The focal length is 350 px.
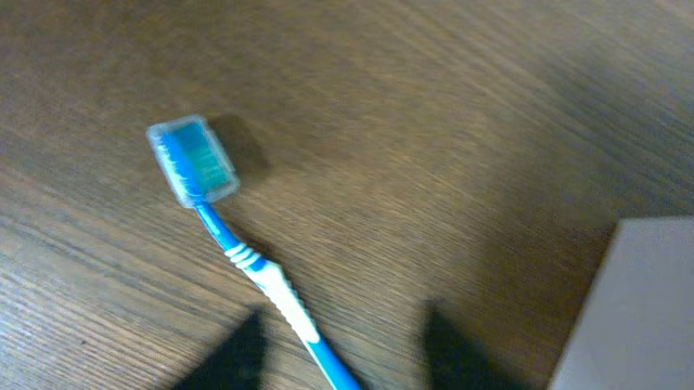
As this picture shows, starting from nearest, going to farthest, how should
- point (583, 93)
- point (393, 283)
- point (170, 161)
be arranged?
1. point (170, 161)
2. point (393, 283)
3. point (583, 93)

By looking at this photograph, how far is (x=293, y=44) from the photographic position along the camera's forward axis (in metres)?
0.17

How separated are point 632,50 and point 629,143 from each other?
5.6 cm

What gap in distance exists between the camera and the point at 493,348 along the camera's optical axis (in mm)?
167

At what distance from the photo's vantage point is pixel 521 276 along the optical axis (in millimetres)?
174

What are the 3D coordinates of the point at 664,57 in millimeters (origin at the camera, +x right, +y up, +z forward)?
(184, 80, 203)

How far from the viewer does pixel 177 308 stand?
14.8 centimetres

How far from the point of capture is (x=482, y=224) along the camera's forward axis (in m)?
0.17

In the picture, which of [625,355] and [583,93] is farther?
[583,93]

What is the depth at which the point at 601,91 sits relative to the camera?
7.64 inches

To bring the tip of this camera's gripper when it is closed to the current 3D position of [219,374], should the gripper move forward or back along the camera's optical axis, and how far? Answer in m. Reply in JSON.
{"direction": "back", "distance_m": 0.035}

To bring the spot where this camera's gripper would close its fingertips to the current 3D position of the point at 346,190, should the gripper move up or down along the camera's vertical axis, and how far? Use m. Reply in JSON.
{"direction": "up", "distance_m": 0.036}

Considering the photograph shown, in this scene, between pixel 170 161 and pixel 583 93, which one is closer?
pixel 170 161

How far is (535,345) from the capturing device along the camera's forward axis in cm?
17.1

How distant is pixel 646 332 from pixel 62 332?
0.24 meters

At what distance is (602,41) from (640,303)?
0.14m

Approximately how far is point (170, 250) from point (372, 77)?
0.12 meters

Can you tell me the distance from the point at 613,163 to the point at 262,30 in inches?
7.74

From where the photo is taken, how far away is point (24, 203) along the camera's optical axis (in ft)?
0.47

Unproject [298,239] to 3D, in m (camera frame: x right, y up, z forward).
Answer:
(-0.022, -0.020, 0.159)

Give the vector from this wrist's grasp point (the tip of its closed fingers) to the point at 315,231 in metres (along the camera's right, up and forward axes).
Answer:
(-0.014, 0.018, 0.066)

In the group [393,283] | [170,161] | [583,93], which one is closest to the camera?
[170,161]

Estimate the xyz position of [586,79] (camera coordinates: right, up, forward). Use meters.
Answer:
(0.132, 0.065, 0.194)

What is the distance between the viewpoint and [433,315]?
0.17 metres

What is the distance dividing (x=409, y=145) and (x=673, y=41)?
178mm

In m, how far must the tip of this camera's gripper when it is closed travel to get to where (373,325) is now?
0.07

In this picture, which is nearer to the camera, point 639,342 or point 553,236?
point 639,342
